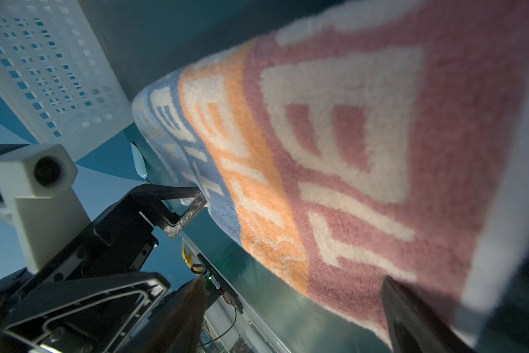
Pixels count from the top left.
Please tell me if, in the camera image, the end effector must shift up or down to be aimed at the white basket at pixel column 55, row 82. Answer in a sentence.
Going by the hand-eye camera, the hand must shift toward the white basket up.
Determine the axial distance between the fingertips and the white basket. Answer in a sentence.
The approach-axis offset between the TCP and the white basket is 20 cm.
Sideways, where's the white basket compared to the fingertips? Answer in a sentence.
With respect to the gripper tips, the lateral displacement of the white basket is 27 cm left.
